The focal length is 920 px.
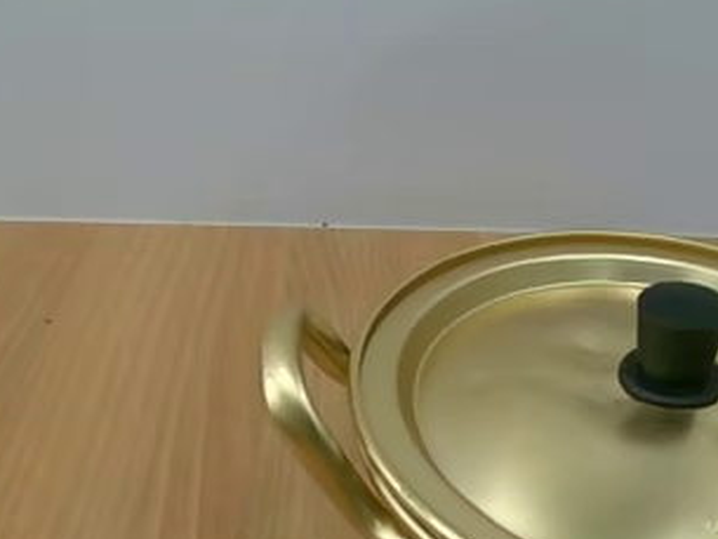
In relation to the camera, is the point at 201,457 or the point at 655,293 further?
the point at 201,457

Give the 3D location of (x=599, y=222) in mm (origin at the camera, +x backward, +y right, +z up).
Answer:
(-480, 125, 24)

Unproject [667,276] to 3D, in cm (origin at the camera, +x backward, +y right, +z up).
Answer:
(-30.3, 10.2, -0.3)

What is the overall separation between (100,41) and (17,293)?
0.12 m

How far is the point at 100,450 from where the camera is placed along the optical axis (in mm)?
324

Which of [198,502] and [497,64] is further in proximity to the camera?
[497,64]

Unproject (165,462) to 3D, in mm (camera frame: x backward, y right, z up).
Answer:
(-320, -68, -69)

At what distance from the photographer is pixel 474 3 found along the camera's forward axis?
0.42m

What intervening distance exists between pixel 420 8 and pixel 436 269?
0.18 meters

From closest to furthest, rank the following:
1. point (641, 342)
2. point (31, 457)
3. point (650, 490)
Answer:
point (650, 490), point (641, 342), point (31, 457)

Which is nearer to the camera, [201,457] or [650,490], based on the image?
[650,490]

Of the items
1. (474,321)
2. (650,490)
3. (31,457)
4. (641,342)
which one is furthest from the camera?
(31,457)

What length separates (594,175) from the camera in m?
0.47

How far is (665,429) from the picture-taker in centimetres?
22.6

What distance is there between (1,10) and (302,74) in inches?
5.47

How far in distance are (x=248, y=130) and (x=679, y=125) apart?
209 millimetres

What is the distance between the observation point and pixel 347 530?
293 millimetres

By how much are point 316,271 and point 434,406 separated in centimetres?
20.1

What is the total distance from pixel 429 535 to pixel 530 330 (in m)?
0.09

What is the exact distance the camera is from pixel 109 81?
444 mm

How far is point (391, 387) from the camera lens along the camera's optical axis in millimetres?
246

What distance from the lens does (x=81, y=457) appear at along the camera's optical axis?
32.0 centimetres

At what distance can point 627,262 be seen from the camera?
30.4 cm
